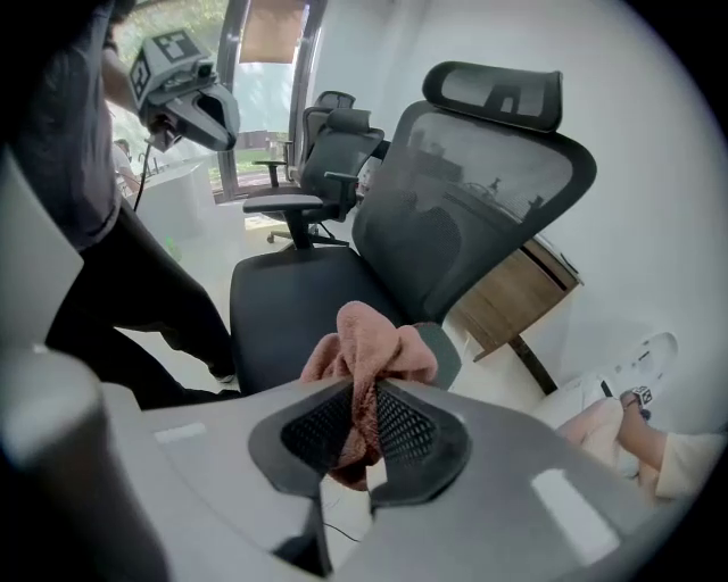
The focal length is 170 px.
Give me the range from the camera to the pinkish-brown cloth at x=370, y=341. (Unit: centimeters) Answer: 11.4 centimeters
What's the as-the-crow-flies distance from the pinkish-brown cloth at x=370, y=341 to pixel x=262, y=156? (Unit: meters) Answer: 2.535 meters
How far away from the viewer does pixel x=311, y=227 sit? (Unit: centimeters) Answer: 122.0 centimeters
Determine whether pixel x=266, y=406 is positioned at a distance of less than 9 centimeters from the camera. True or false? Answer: true
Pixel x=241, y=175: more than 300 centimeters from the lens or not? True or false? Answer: false
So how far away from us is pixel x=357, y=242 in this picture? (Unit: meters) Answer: 0.619 meters
